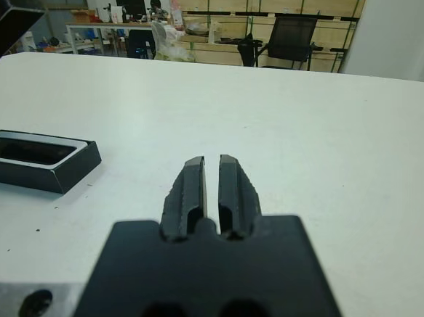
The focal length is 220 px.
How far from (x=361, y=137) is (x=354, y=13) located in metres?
2.687

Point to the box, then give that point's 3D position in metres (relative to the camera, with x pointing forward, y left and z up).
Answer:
[66,174], at (0.164, 0.112, -0.012)

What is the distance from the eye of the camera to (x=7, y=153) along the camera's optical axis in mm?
182

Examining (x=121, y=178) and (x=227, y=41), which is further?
(x=227, y=41)

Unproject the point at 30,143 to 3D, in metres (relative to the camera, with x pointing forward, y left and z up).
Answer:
(0.190, 0.161, 0.013)

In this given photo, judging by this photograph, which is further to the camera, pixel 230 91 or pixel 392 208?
pixel 230 91

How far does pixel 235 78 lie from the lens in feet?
1.650

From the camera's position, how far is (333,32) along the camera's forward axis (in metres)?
2.306

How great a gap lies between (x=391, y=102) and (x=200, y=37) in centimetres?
279.0

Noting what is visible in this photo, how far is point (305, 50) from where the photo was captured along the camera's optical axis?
83.92 inches

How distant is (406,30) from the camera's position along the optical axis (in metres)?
1.863

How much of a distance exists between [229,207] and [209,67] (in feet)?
1.918

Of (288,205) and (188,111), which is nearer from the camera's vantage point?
(288,205)

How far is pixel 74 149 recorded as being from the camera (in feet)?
0.592

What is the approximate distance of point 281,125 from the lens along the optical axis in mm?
285

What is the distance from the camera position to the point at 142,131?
0.264m

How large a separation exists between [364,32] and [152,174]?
2741mm

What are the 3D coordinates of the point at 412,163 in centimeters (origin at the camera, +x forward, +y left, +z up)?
(21.5, -20.2, -0.5)
